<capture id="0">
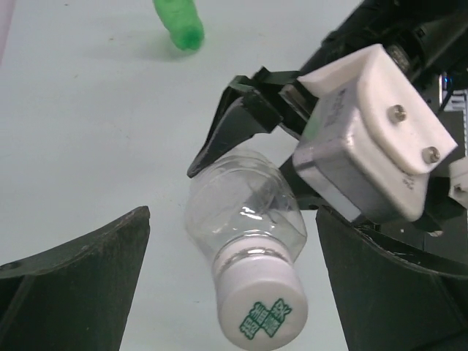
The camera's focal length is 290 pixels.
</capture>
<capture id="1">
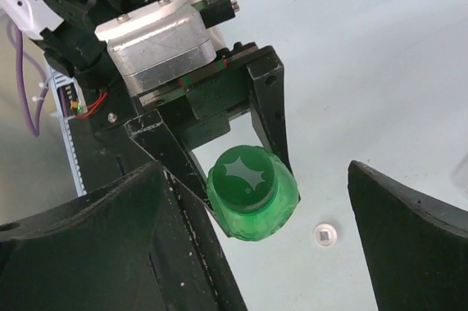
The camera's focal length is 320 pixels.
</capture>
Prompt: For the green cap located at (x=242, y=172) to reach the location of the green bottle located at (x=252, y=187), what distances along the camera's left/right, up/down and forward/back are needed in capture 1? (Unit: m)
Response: right 0.004; down 0.007; back 0.002

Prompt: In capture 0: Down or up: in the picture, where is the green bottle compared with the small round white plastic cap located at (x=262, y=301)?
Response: up

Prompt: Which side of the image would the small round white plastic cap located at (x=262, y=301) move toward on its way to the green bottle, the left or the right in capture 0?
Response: left

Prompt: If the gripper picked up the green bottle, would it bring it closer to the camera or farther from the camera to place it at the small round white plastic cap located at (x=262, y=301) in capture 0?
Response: closer

